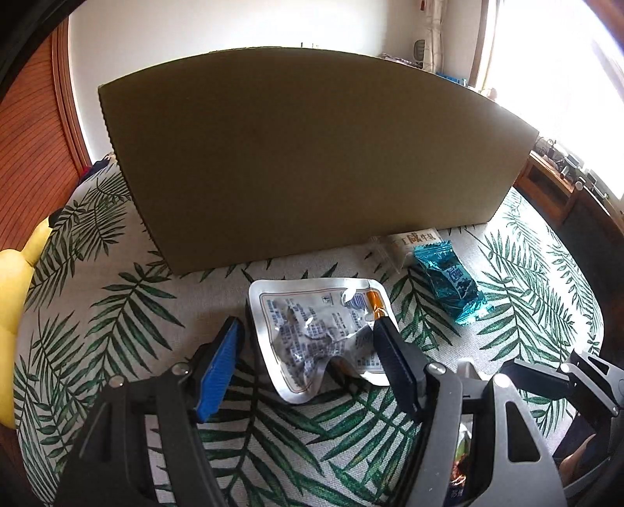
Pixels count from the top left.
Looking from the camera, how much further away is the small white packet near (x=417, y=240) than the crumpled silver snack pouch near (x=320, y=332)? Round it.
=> 5 centimeters.
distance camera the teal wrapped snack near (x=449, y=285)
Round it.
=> 14 centimeters.
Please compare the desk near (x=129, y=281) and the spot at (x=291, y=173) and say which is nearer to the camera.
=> The spot at (x=291, y=173).
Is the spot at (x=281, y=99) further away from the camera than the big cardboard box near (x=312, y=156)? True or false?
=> False.
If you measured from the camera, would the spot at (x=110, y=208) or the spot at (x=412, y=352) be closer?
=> The spot at (x=412, y=352).
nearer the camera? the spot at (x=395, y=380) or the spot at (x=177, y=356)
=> The spot at (x=395, y=380).
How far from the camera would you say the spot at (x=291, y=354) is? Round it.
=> 10 centimeters.
